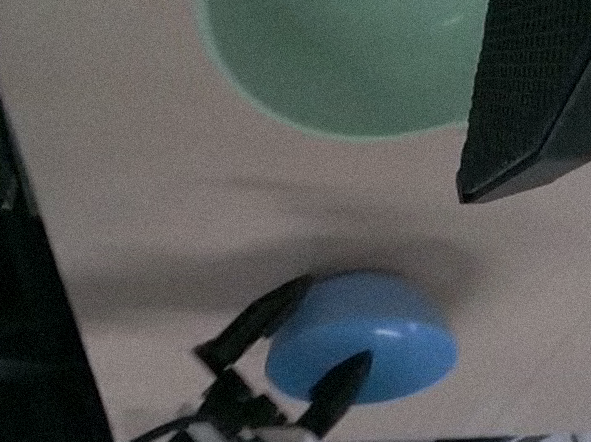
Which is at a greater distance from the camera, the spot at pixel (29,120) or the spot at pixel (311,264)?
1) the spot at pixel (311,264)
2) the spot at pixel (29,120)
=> 1)
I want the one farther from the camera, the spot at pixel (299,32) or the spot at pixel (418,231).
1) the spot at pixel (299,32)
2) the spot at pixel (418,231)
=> 2)
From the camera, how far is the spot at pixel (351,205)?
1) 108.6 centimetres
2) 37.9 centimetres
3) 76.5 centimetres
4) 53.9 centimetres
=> 2)
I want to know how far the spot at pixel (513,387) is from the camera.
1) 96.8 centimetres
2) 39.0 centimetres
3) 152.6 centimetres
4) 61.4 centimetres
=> 4)
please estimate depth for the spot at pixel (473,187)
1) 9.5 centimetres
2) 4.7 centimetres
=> 1)
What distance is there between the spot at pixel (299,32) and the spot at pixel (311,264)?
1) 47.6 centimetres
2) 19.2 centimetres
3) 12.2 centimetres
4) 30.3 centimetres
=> 2)
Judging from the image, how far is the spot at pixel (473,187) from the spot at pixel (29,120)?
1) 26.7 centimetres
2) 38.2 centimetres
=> 1)
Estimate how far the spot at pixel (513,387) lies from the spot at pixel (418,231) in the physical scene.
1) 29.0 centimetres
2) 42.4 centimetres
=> 1)
